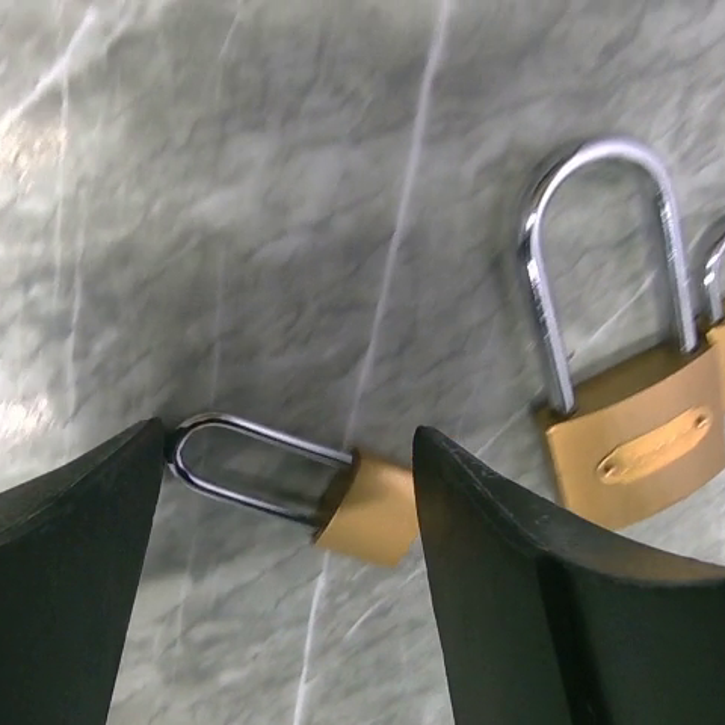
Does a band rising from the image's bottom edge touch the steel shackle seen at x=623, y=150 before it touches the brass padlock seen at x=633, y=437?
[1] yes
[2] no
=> 2
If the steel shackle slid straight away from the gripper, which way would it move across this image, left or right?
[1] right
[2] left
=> 1
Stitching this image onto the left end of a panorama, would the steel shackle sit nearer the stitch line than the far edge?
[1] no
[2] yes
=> 2
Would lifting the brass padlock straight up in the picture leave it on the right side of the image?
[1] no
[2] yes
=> 2
